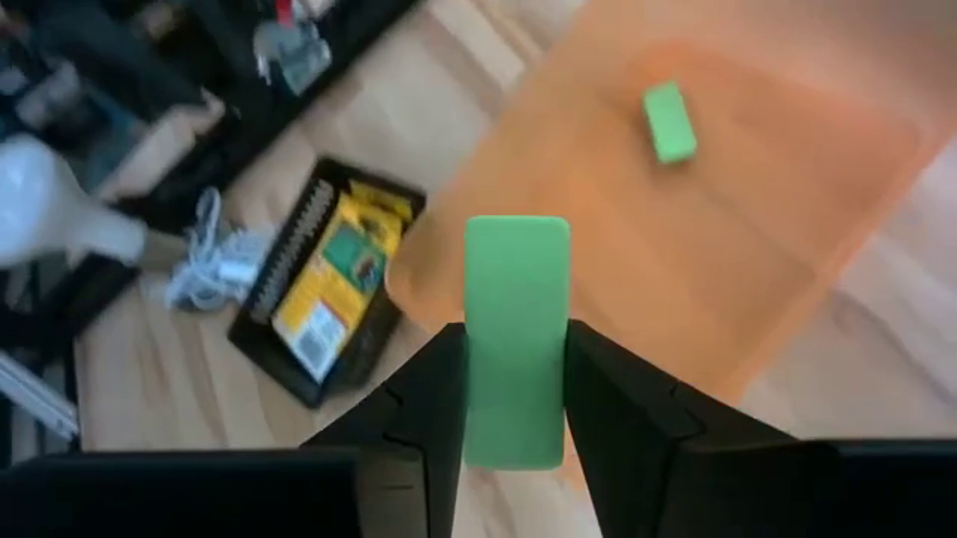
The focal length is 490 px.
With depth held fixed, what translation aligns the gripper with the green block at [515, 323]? 0.2 cm left, 0.9 cm up
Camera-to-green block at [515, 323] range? 10.2 cm
